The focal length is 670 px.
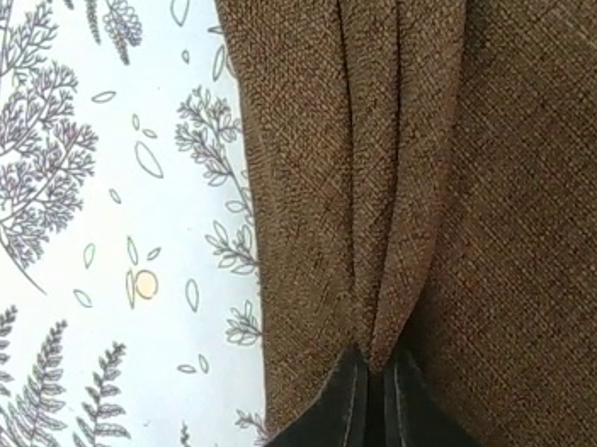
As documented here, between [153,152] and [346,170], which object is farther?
[153,152]

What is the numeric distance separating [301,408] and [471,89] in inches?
3.15

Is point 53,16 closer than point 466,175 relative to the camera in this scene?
No

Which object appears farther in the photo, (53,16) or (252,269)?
(53,16)

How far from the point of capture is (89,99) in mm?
185

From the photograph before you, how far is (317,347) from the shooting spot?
0.479ft

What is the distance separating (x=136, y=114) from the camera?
0.588ft

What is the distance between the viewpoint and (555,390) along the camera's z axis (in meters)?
0.133

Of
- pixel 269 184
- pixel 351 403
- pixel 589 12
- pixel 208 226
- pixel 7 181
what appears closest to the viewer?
pixel 351 403

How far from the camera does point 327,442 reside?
3.54 inches

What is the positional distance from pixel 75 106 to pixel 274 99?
0.068 metres

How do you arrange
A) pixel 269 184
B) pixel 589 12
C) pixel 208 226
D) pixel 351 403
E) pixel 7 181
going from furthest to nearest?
1. pixel 7 181
2. pixel 208 226
3. pixel 269 184
4. pixel 589 12
5. pixel 351 403

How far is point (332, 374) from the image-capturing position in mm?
124

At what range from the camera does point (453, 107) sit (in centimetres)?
13.3

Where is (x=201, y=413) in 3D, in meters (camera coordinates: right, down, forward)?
(-0.025, 0.050, 0.176)

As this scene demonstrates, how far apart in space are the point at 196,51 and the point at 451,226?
77mm

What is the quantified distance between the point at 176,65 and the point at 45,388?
9.9 cm

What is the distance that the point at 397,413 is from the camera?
0.328 ft

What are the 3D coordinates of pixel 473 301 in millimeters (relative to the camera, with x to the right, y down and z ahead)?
(38, 17, 141)

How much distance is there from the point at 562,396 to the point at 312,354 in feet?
0.180

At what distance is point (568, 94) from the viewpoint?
129 millimetres

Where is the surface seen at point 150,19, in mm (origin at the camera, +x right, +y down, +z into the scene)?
(-36, -50, 176)

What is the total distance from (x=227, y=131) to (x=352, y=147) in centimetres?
4.3
